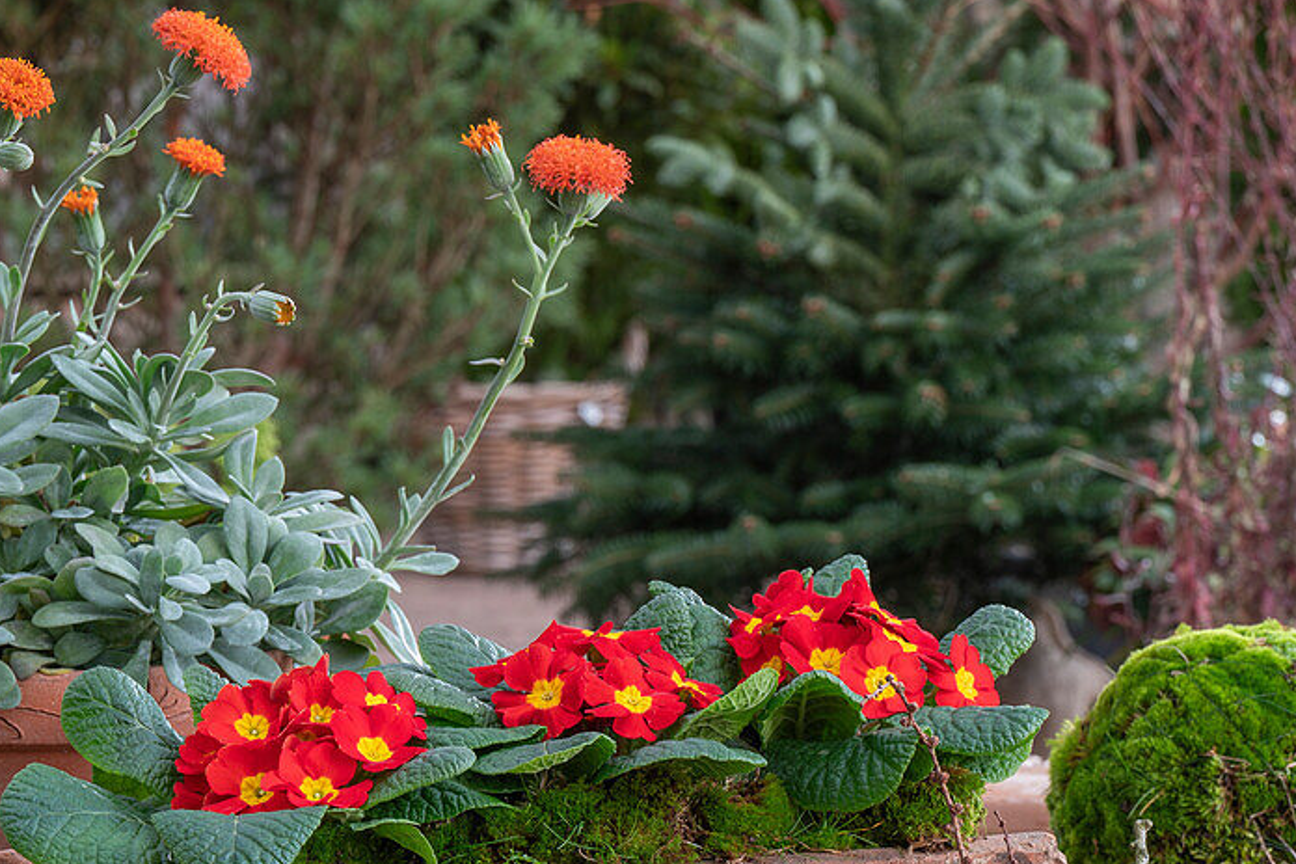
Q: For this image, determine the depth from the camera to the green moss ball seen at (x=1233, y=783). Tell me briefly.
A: Estimated at 119.0 cm.
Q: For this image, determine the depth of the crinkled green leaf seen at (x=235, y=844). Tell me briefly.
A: Estimated at 95.5 cm.
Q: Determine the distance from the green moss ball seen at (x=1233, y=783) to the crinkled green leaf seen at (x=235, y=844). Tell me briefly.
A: Close to 47.0 cm.
